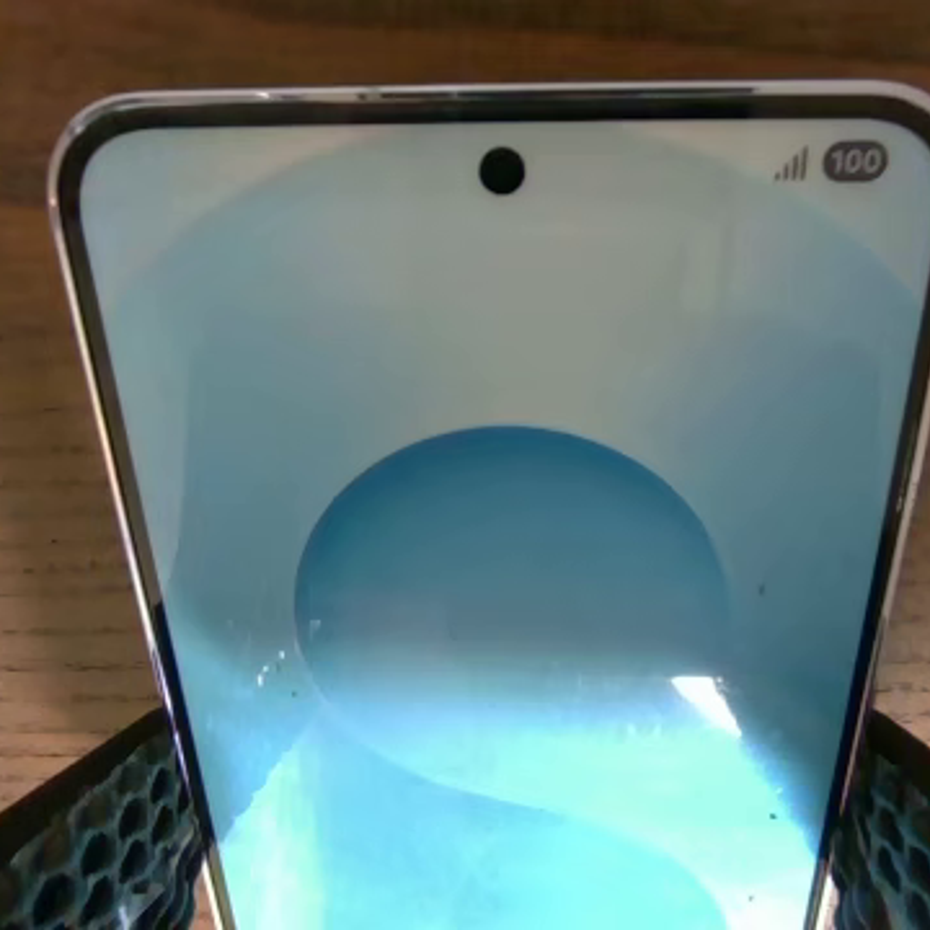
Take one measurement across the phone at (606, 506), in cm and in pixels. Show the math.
Actual size ≈ 7.2 cm
Opposite edges: (120, 506), (908, 506)
Size in the image = 908 - 120 = 788 px
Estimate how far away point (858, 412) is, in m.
0.071
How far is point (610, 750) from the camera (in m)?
0.086
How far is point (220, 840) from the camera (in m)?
0.095
